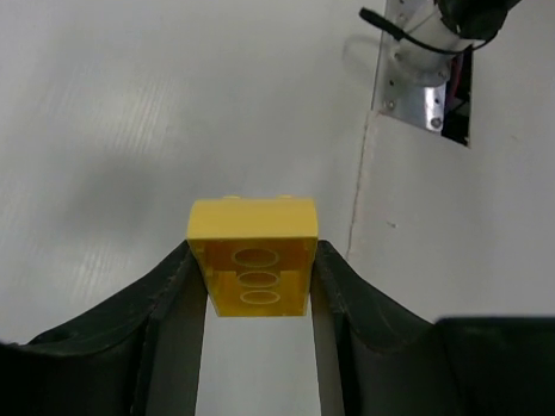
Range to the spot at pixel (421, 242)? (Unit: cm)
around 47.9 cm
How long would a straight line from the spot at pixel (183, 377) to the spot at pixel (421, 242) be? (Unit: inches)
around 15.9 in
